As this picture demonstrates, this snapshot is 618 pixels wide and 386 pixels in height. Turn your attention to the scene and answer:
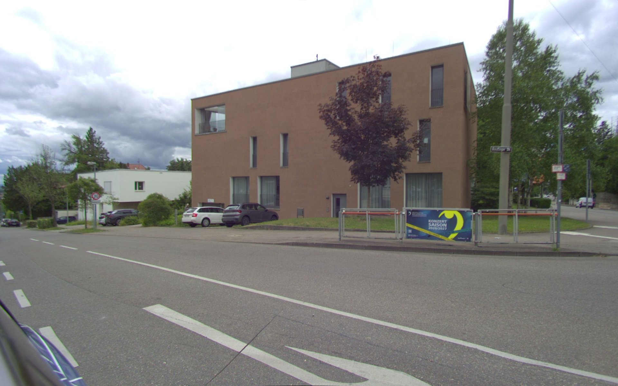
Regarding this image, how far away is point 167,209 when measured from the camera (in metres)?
29.0

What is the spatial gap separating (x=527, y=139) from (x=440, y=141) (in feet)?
14.9

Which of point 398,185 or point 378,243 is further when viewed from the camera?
point 398,185

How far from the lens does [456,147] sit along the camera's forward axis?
61.0 ft

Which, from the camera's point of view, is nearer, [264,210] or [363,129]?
[363,129]

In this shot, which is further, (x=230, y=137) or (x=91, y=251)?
(x=230, y=137)

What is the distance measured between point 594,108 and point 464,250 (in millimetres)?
16563

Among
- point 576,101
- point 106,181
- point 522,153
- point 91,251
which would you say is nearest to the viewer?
point 91,251

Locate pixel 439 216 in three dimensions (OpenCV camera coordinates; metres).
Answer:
(3.99, 0.72, 9.44)

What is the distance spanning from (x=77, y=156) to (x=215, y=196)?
185 feet

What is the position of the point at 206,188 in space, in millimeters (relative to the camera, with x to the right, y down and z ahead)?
(-8913, -309, 29425)

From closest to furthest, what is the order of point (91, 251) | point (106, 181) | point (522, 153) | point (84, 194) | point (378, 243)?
point (378, 243) → point (91, 251) → point (522, 153) → point (84, 194) → point (106, 181)

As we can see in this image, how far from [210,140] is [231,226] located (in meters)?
12.2

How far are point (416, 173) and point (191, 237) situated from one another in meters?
13.8

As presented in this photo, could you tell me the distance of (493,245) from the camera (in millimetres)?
8940

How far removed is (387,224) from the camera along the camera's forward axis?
45.9 feet

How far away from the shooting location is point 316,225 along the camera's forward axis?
14.8m

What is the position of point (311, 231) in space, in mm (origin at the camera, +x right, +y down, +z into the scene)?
(331, 1659, 14010)

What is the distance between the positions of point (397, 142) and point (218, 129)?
1755 centimetres

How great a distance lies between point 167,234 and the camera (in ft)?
57.9

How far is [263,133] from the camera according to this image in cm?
2586

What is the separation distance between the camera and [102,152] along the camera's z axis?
79.9 m

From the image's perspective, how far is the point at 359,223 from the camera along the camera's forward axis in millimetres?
14329
